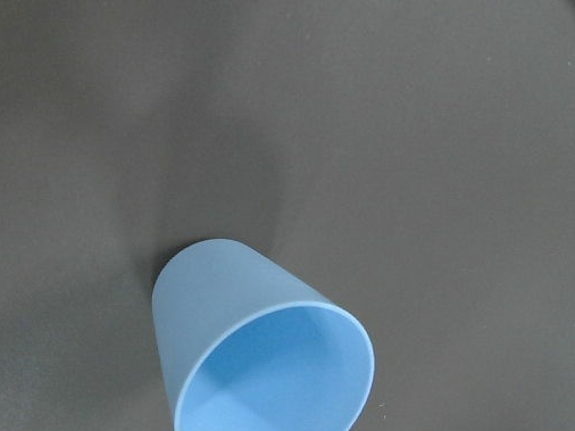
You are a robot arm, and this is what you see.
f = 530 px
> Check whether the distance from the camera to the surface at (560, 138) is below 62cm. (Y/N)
Y
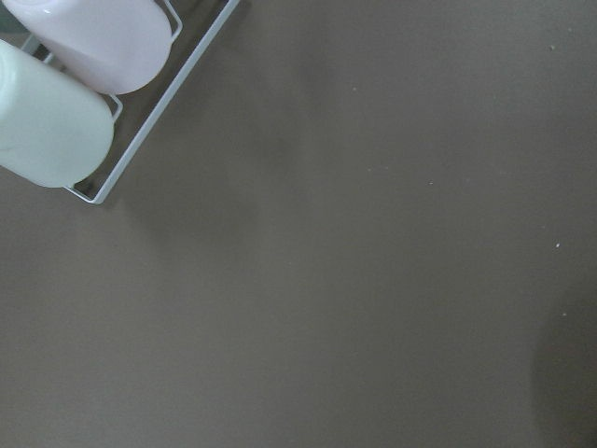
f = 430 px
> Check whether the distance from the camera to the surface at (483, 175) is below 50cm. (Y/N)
Y
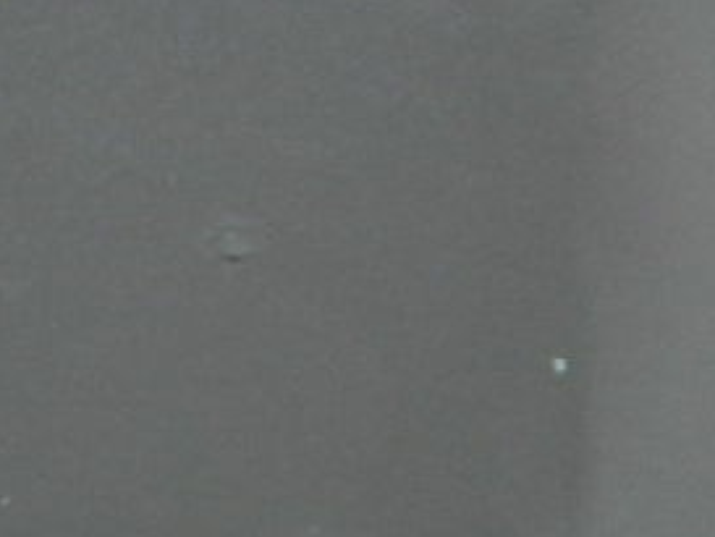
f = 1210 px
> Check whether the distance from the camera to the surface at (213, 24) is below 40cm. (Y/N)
Y
